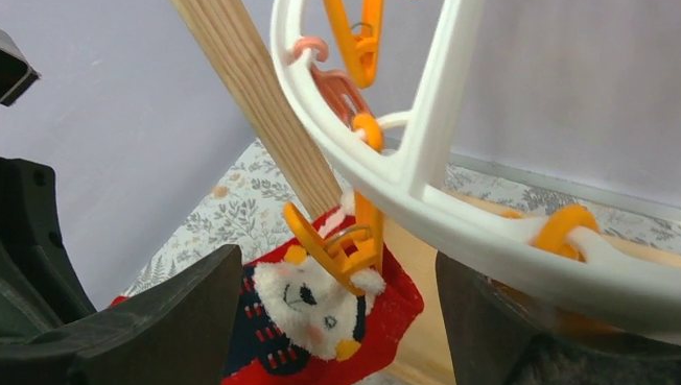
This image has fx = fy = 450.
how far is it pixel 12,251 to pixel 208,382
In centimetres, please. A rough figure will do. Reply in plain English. ~14 centimeters
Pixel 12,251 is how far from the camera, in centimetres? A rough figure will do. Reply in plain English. Around 19 centimeters.
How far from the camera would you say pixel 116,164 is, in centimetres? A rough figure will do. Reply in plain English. The depth is 73 centimeters.
